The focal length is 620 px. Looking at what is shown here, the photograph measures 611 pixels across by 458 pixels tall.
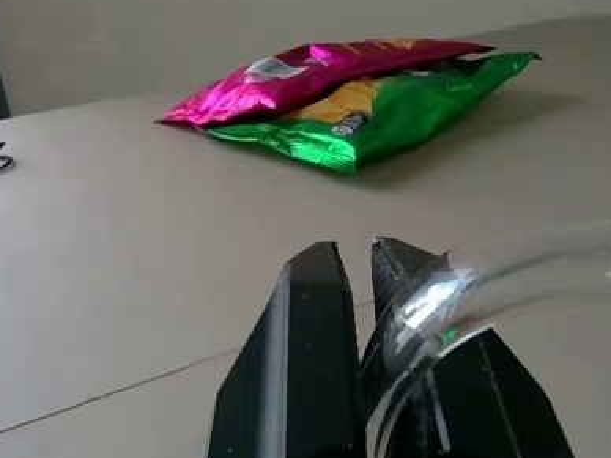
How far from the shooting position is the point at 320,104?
1.182 feet

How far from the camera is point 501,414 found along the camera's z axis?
0.064 meters

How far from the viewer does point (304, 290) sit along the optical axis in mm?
76

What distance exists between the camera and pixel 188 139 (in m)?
0.393

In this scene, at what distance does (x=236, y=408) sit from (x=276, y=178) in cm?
25.8

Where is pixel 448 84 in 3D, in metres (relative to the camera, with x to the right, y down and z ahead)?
(0.085, -0.087, 0.367)

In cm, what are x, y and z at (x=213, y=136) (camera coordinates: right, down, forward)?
(-5.9, -6.0, 39.4)

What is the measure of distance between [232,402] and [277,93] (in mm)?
313

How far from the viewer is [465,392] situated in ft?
0.214

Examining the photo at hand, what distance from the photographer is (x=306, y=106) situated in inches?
14.62

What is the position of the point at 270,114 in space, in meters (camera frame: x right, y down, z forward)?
(-0.021, -0.069, 0.368)

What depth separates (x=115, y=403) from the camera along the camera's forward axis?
178 mm

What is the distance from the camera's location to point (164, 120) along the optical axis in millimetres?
429

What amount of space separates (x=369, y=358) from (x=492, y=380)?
14mm

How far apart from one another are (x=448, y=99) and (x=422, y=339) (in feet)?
1.029

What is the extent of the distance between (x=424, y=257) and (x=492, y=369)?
0.076 feet

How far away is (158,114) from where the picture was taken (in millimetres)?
455
